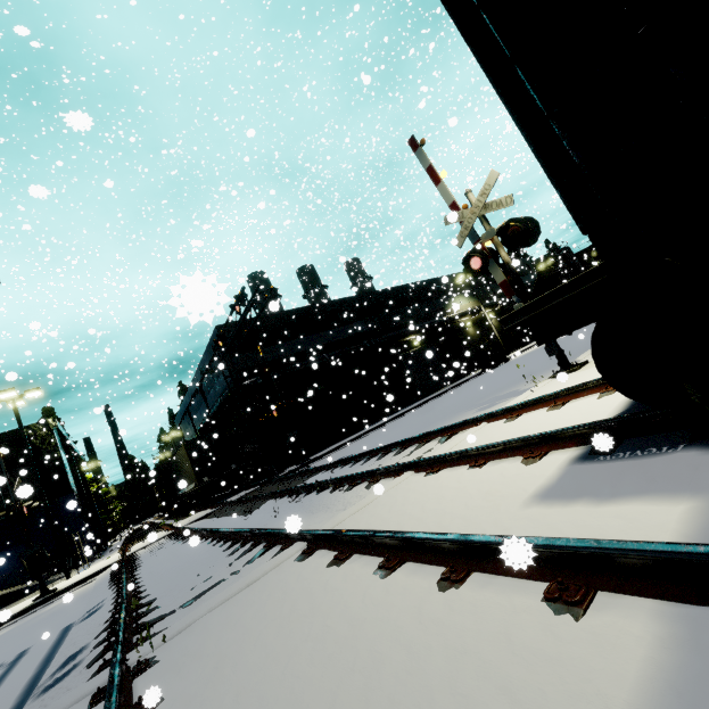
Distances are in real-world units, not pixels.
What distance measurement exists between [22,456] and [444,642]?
3510 centimetres

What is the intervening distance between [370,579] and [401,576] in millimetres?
315

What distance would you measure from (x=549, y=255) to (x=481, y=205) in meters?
62.9

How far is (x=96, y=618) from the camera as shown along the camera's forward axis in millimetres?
6769

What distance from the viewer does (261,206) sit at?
8635 millimetres

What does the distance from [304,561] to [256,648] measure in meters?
1.36

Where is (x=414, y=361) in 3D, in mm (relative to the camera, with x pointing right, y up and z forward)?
(5691, -688, 34267)

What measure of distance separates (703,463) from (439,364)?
34.0m

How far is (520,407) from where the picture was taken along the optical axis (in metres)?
6.34

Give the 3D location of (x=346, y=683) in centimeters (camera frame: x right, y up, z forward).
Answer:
(-4, -168, 185)

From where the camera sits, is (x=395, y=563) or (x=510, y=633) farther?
(x=395, y=563)

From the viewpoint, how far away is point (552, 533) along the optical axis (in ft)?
7.60

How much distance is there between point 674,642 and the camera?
1285 mm

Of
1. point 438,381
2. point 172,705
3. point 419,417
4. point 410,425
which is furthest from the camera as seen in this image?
point 438,381

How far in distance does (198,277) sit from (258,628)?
3.05m

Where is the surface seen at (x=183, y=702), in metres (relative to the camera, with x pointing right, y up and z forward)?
(-1.12, -2.28, 2.37)

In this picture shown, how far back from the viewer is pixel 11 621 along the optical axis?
1318cm

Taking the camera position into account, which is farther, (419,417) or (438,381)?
(438,381)

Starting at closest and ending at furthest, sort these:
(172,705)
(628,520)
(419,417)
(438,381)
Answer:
(628,520) → (172,705) → (419,417) → (438,381)

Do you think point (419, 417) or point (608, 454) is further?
point (419, 417)

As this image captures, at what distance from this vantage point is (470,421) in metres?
7.35

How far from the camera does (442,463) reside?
5203mm

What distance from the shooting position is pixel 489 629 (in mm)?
1755
